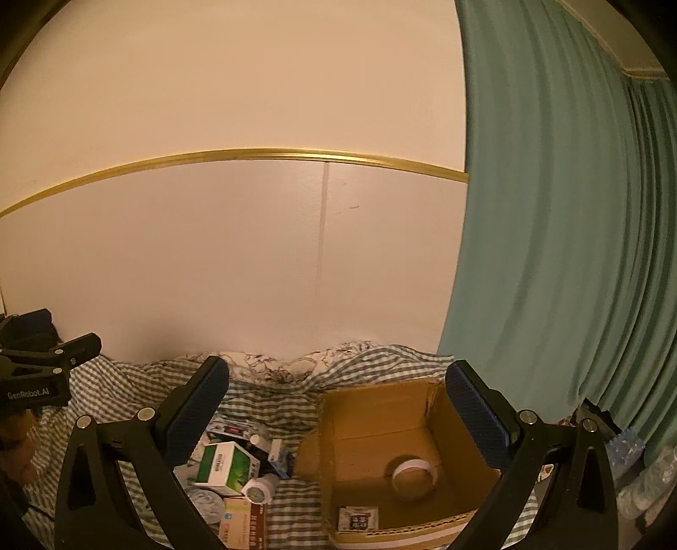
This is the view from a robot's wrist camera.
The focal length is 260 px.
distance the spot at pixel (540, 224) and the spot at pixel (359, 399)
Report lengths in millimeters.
670

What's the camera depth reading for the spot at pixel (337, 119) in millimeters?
420

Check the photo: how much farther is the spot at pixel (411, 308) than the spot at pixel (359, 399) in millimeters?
166

